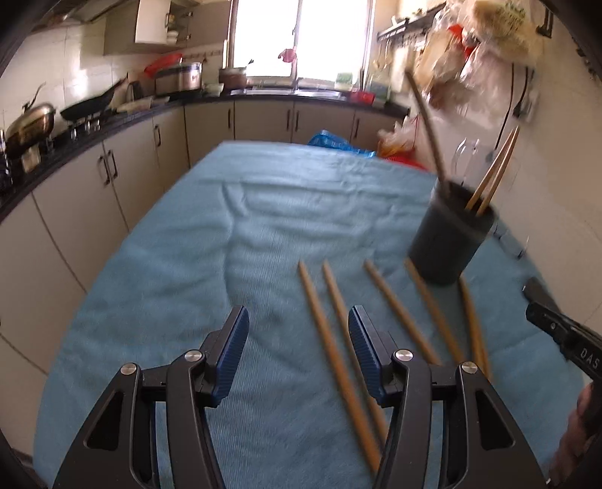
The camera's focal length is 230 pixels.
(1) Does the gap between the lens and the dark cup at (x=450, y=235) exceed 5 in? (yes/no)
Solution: Yes
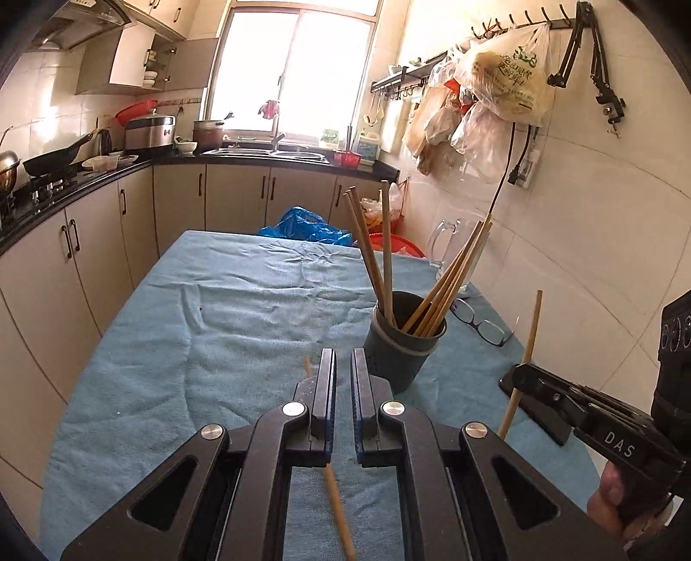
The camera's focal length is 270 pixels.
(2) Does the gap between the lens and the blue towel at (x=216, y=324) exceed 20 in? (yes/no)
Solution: No
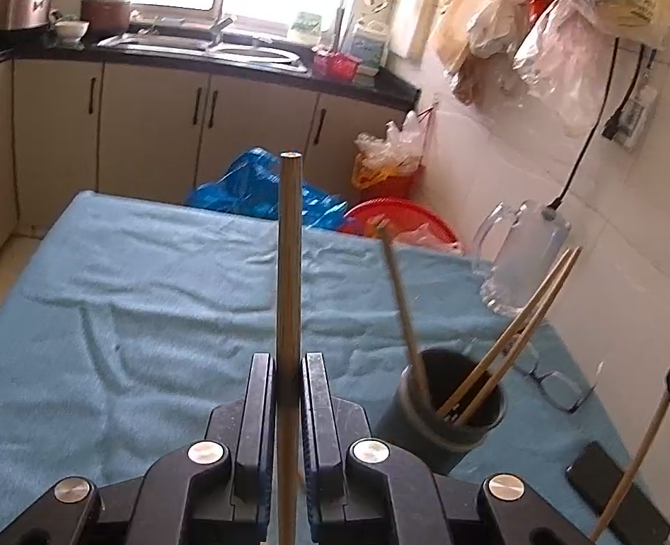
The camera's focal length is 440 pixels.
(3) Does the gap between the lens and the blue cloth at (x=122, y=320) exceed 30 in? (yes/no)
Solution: No
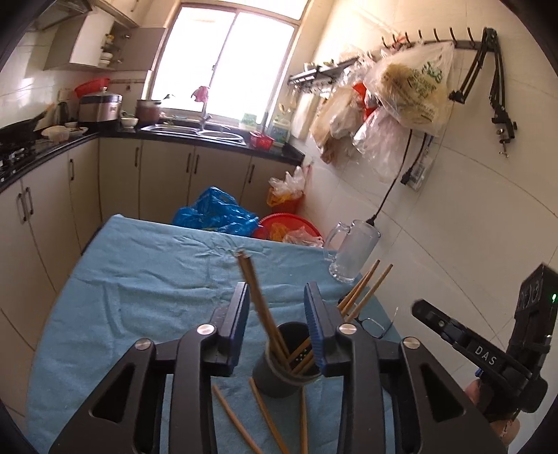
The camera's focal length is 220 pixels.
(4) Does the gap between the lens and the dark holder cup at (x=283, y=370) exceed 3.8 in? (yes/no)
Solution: Yes
